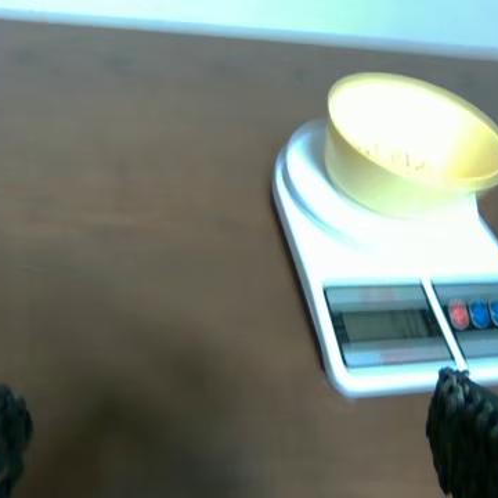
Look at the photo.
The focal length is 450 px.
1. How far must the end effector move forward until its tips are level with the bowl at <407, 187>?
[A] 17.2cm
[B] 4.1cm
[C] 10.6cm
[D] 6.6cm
A
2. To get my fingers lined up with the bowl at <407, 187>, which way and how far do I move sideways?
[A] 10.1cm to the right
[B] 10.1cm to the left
A
